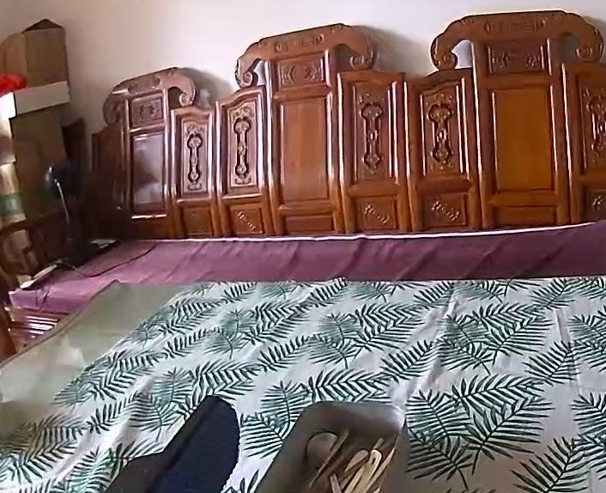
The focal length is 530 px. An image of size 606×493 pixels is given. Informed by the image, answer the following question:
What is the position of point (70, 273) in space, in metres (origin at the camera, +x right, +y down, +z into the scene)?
(-0.863, 0.091, 1.809)

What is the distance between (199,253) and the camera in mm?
1782

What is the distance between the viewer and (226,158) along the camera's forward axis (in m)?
1.904

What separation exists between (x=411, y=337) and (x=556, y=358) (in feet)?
0.757

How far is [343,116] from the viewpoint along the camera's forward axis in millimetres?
1682

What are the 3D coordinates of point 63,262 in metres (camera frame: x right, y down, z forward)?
(-0.956, 0.055, 1.930)

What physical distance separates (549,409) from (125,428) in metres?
0.578

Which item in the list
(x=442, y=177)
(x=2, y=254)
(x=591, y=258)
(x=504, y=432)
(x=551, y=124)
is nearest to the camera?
(x=504, y=432)

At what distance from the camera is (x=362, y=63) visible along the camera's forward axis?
162.9cm

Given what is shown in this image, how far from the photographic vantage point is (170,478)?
0.093m

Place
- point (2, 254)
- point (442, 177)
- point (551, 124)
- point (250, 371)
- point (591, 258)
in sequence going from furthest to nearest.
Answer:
point (2, 254) > point (442, 177) > point (551, 124) > point (591, 258) > point (250, 371)

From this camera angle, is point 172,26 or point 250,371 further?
point 172,26

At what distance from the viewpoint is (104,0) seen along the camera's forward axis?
2045 millimetres

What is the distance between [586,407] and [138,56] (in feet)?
6.787

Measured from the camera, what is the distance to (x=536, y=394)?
1.943 feet

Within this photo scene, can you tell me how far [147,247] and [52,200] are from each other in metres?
0.479

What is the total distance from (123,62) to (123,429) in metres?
1.789

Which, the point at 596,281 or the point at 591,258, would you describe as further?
the point at 591,258

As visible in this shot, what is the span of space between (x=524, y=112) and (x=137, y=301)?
117.5 cm

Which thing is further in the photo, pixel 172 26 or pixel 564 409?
pixel 172 26

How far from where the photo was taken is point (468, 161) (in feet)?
4.986

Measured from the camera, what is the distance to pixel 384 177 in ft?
5.396

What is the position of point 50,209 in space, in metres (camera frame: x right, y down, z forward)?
(-1.060, -0.148, 2.009)
